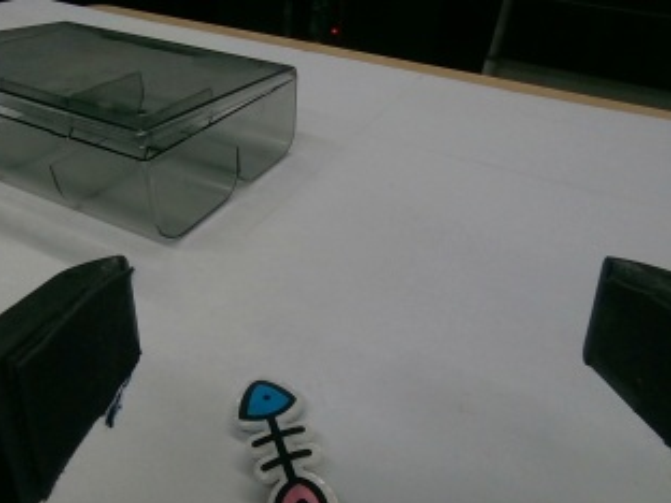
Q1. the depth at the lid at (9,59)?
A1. 287 millimeters.

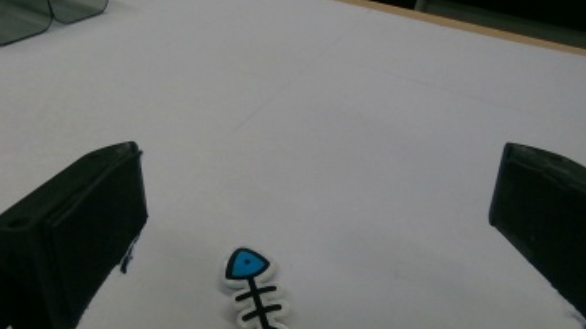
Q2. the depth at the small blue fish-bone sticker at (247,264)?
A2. 143 millimeters.

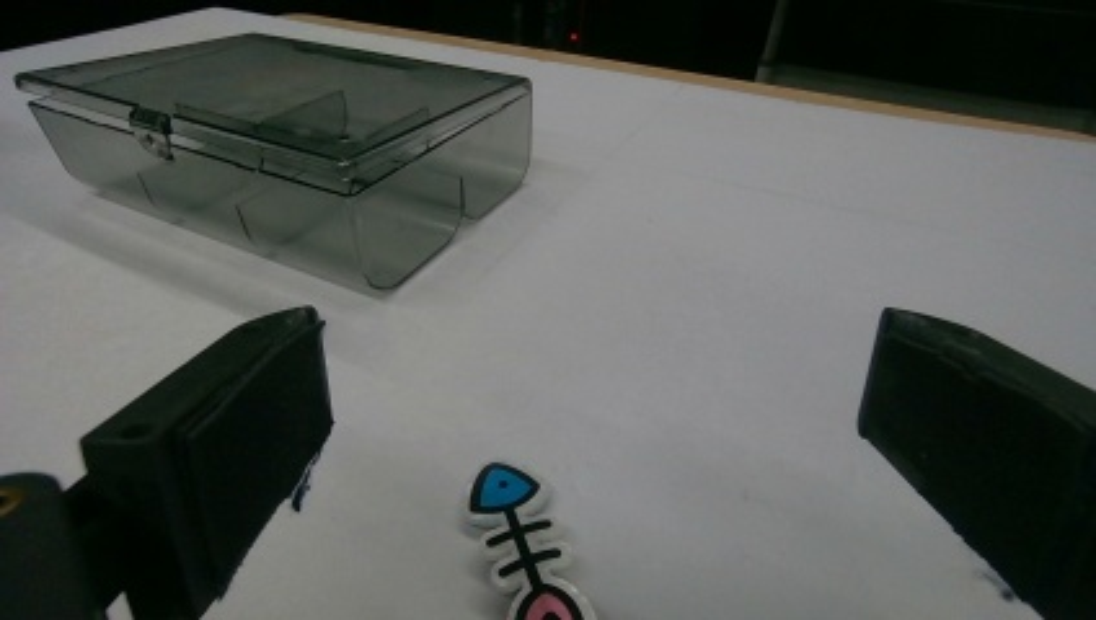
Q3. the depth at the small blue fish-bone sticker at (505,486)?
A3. 141 millimeters.

